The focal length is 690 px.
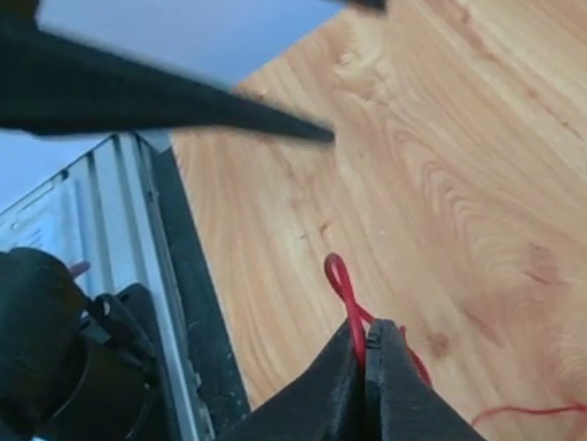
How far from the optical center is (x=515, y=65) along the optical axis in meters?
0.458

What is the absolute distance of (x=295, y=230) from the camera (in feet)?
1.575

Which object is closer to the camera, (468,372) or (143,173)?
(468,372)

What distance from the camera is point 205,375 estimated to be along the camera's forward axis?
0.454m

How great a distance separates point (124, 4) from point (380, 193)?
29.8cm

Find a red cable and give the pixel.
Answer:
(341, 285)

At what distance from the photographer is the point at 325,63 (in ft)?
1.895

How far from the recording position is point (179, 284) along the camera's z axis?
1.705 feet

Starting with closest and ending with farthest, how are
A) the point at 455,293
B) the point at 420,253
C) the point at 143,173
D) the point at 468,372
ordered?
1. the point at 468,372
2. the point at 455,293
3. the point at 420,253
4. the point at 143,173

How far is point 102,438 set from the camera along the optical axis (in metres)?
0.415

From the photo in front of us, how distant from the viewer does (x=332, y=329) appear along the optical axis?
0.414 meters

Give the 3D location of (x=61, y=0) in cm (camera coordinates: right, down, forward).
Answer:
(-18.4, -17.7, 59.9)

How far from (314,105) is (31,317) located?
10.91 inches

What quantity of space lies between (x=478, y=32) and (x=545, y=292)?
230mm

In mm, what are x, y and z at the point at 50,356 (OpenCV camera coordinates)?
(-121, 69, 368)

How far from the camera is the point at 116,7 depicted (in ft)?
2.006

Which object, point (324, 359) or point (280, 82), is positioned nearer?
point (324, 359)

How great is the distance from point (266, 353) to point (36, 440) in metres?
0.140
